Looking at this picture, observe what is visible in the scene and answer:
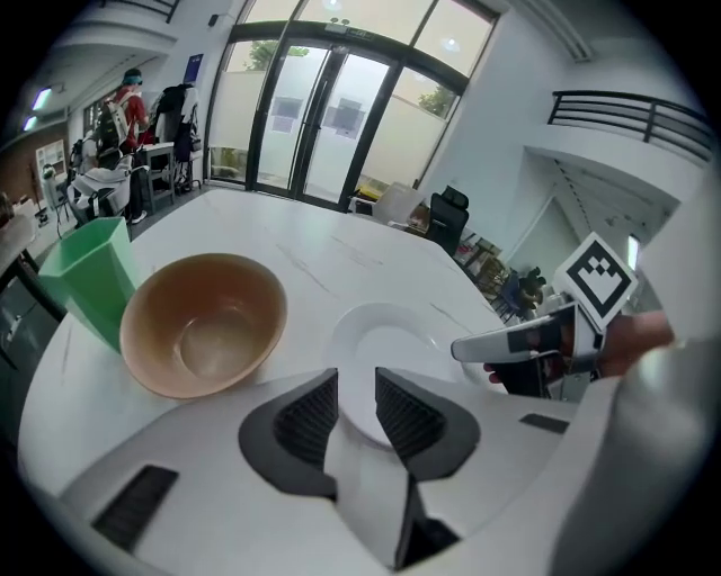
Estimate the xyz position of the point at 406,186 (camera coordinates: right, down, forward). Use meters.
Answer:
(0.493, -1.045, 1.585)

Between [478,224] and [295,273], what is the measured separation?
124.94 inches

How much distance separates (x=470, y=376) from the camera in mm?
179

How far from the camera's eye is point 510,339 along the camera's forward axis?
0.118 metres

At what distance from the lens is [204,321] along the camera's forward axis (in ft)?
0.400

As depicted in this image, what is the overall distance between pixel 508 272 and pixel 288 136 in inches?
167.75

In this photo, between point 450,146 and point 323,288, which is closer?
point 323,288

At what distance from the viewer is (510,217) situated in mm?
2252

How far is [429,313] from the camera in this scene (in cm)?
24.6

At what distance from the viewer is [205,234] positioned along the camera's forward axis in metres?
0.203

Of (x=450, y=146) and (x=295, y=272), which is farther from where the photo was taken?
(x=450, y=146)

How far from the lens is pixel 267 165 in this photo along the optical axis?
2.093m

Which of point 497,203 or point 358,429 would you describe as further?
point 497,203

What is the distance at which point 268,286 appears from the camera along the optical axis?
0.407 feet

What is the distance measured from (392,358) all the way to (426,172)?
2.797 metres

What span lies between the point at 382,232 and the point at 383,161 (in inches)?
94.87

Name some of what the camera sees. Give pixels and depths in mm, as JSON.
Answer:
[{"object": "plate", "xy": [382, 339], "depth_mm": 184}]

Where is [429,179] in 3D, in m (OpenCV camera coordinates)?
(0.990, -1.496, 2.041)
